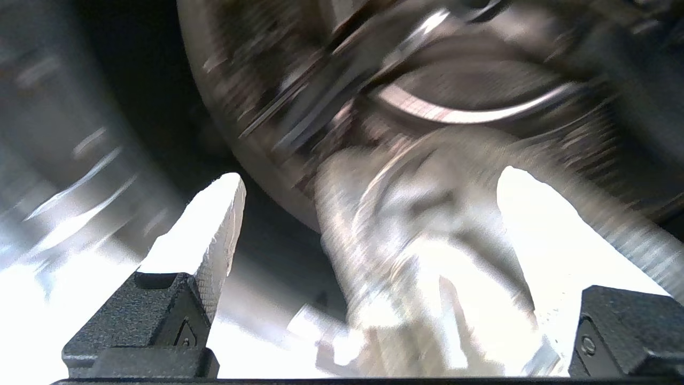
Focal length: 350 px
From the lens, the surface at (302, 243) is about 36.5 centimetres away.
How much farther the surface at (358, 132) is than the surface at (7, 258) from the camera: 38.7 centimetres.
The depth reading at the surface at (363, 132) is 62.8 centimetres.
